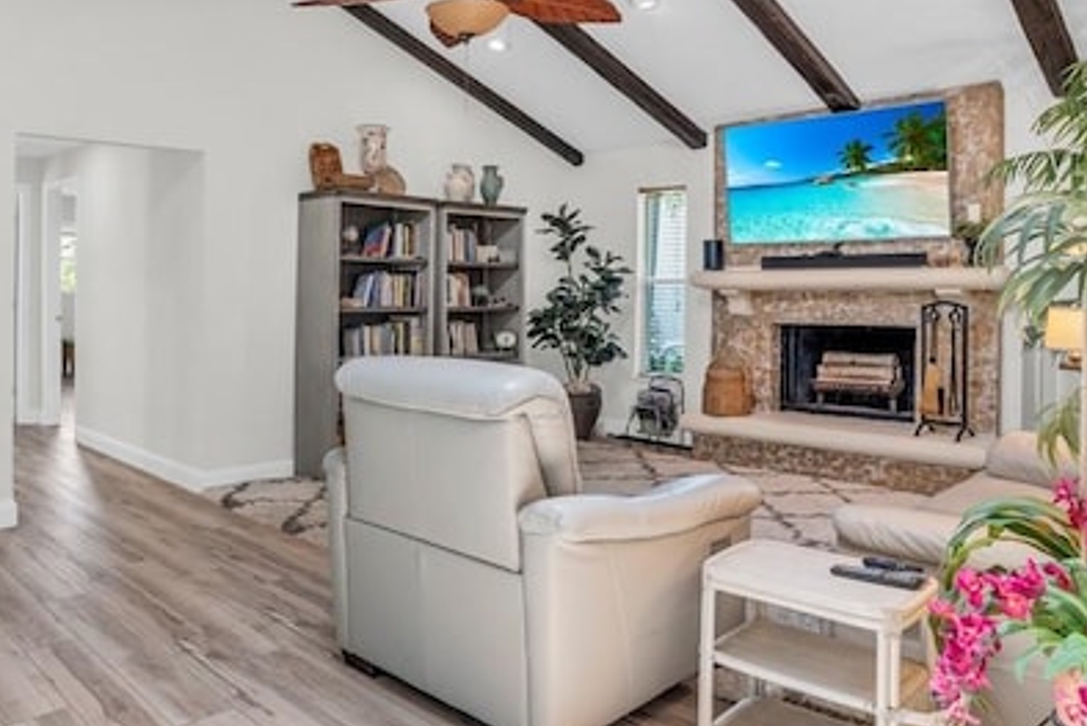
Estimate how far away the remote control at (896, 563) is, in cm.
226.8
